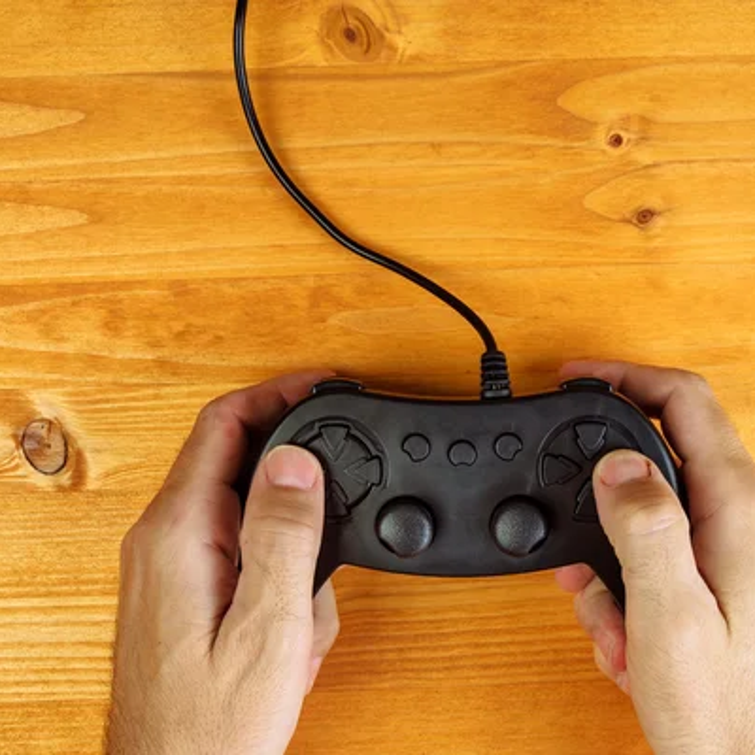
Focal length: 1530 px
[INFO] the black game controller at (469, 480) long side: 14.3 centimetres
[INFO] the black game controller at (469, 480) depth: 52.8 centimetres
